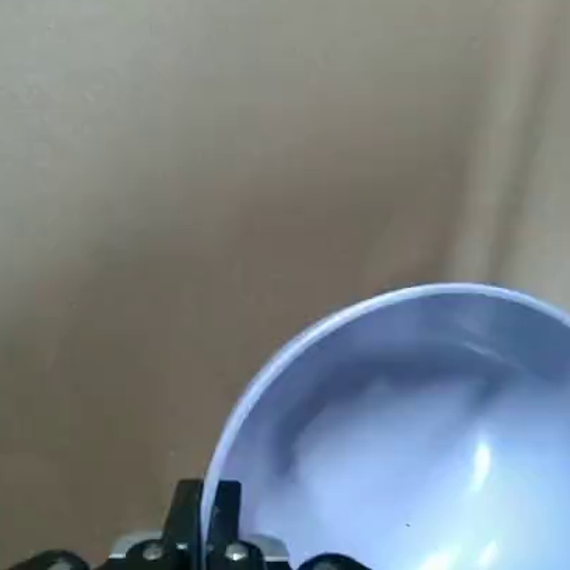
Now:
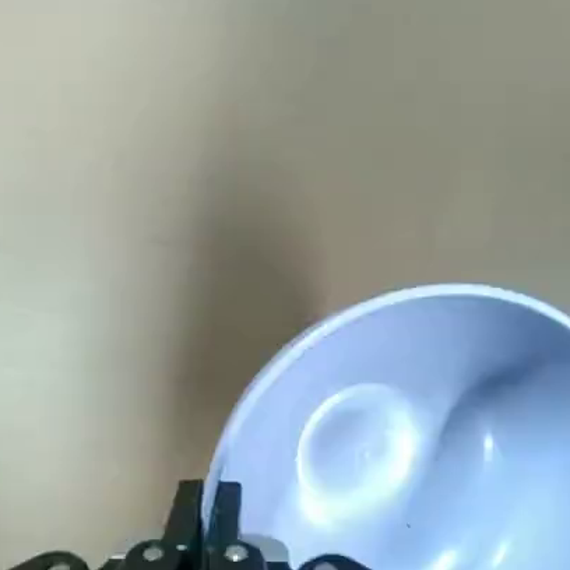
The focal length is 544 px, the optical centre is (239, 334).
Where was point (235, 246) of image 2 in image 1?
out of view
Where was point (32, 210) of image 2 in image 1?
out of view
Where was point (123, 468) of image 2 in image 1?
out of view
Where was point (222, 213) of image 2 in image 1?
out of view
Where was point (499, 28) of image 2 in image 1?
out of view
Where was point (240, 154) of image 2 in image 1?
out of view
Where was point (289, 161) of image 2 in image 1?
out of view
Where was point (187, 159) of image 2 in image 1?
out of view
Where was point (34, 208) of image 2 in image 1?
out of view
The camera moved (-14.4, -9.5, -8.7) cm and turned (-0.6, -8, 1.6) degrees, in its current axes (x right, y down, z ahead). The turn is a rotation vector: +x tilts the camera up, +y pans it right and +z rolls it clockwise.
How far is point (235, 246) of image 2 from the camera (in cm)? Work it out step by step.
Same point in image 1: out of view, so can't triangulate
Estimated depth ≈ 25.6 cm
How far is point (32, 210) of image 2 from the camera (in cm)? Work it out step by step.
Same point in image 1: out of view, so can't triangulate
Estimated depth ≈ 25.3 cm
